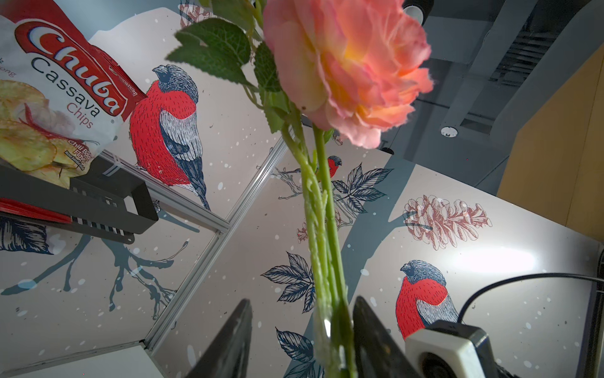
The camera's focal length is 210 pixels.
In this picture, how far from the camera is the spot at pixel column 173, row 159 in meters?
=> 0.576 m
Find the distance between the spot at pixel column 255, row 280 and the camera. (Unit: meters)
=> 0.736 m
From where this photo was taken, how far away is the spot at pixel column 210, row 317 in meters?
=> 0.724 m
How far is the spot at pixel column 85, row 145 from me, looking through this camera in meters?
=> 0.316 m
How far is the spot at pixel column 153, row 48 from where the picture was taken in meters?
=> 0.448 m
I'd like the distance from the camera to the spot at pixel column 371, row 222. (Unit: meters)
=> 0.712 m
